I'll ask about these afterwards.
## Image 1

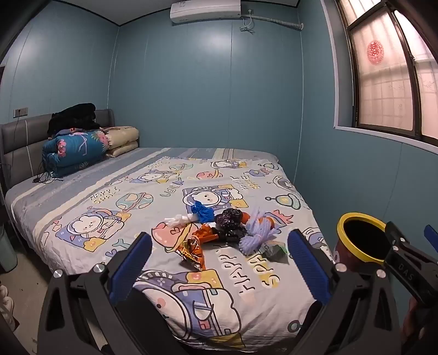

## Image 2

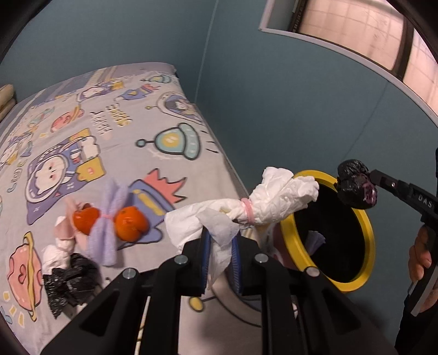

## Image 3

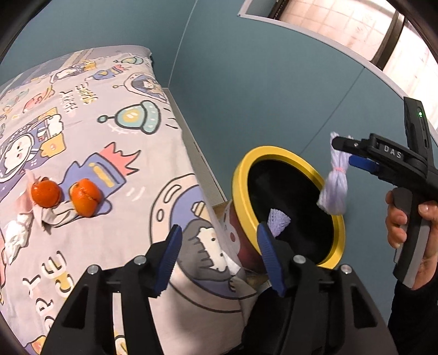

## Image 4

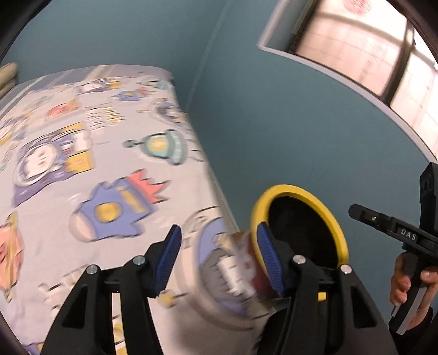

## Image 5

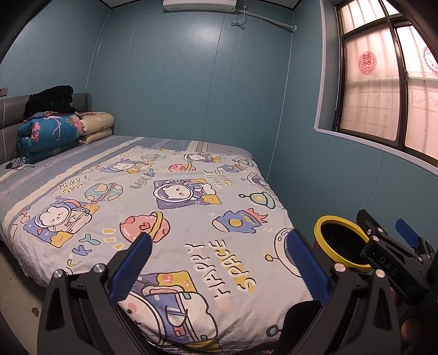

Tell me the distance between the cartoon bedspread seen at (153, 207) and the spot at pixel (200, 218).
0.17 m
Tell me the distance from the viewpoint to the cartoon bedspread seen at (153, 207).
0.56 m
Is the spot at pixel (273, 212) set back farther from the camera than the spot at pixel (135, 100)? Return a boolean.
False
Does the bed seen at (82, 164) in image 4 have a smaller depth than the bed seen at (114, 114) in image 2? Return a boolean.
True
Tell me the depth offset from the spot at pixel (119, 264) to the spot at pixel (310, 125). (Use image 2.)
0.30 m
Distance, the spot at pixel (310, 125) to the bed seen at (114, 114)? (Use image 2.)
0.67 m
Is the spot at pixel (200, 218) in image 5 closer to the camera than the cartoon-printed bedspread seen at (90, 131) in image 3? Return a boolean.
False
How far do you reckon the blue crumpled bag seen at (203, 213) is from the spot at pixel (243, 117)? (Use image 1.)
1.56 m
